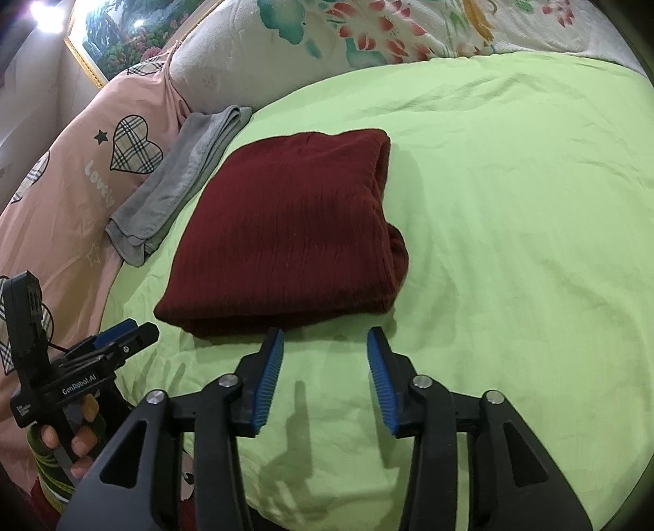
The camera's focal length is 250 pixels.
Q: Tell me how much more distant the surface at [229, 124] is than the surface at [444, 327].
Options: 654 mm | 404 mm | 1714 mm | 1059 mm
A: 404 mm
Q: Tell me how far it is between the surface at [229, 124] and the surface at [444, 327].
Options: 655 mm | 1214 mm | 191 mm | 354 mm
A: 655 mm
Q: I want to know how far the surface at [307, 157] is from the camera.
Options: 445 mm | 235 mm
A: 235 mm
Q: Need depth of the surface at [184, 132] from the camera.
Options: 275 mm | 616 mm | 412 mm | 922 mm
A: 616 mm
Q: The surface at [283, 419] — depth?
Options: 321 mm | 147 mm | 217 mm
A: 147 mm
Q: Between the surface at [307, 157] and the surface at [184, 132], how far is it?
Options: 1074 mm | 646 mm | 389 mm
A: 646 mm
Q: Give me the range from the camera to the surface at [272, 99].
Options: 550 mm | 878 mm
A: 550 mm
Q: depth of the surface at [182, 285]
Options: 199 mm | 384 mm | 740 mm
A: 199 mm
